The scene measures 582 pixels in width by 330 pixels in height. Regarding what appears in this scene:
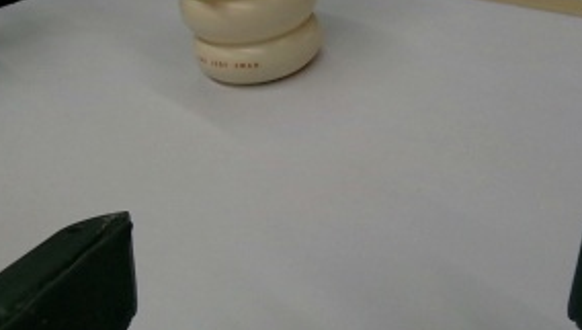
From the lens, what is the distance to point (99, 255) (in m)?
0.074

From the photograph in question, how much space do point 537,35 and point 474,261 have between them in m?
0.232

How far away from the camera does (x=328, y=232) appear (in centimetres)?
21.9

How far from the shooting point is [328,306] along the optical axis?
0.611ft

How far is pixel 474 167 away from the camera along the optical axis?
0.779ft

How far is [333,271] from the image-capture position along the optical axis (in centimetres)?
20.0

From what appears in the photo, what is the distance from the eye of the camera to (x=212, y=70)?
0.340 metres

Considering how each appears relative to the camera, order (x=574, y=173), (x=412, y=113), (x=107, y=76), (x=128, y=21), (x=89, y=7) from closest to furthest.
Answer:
1. (x=574, y=173)
2. (x=412, y=113)
3. (x=107, y=76)
4. (x=128, y=21)
5. (x=89, y=7)

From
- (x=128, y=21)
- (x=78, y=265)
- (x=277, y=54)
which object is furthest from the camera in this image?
(x=128, y=21)

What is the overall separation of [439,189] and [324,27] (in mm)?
227

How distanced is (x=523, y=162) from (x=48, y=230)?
26.5 cm

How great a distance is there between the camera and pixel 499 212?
21.1cm

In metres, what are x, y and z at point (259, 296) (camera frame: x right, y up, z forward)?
(-0.014, -0.059, 0.197)

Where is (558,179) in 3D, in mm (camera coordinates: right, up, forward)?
(136, -7, 220)

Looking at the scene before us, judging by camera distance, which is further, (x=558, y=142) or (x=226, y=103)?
(x=226, y=103)

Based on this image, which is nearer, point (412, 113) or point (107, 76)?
point (412, 113)

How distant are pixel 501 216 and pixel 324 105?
0.141 metres

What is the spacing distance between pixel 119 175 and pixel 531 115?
256mm

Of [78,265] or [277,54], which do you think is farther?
[277,54]

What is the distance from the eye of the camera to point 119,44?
0.448 metres

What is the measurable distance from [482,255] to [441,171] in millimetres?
59

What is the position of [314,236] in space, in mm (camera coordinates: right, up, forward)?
(12, -35, 218)

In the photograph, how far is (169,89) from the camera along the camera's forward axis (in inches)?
14.18
